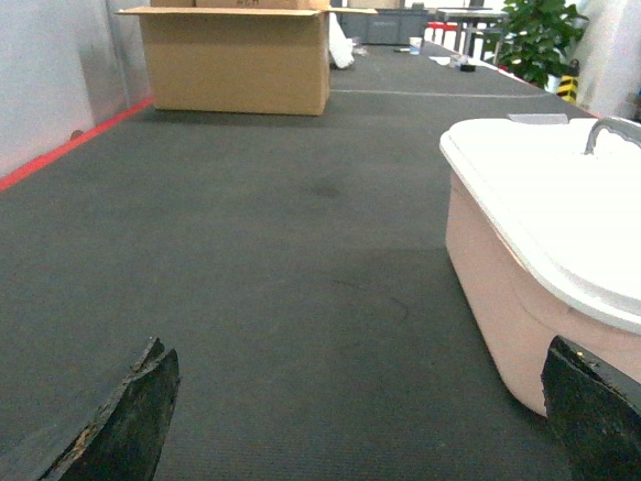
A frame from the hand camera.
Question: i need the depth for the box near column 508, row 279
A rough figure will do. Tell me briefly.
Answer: Somewhere near 33 centimetres.

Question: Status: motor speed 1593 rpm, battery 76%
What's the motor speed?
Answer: The motor speed is 1593 rpm.

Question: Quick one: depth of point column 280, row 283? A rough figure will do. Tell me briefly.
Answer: Around 50 centimetres.

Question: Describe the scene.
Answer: Two dark gripper fingers reach in from the bottom corners over a dark grey surface. On the right is a pale pink, tub-like object with a white top and a grey curved piece, and an open cardboard box stands further back on the left. Green leaves and other items are visible in the background.

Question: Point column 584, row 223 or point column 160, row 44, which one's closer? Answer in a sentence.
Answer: The nearer one is point column 584, row 223.

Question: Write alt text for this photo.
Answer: A robot gripper's view across a dark floor or mat, with a pink and white tub-like object on the right and cardboard boxes behind.

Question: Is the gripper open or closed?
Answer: It's open.

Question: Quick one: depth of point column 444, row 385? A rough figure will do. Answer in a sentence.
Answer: It's 37 centimetres away.

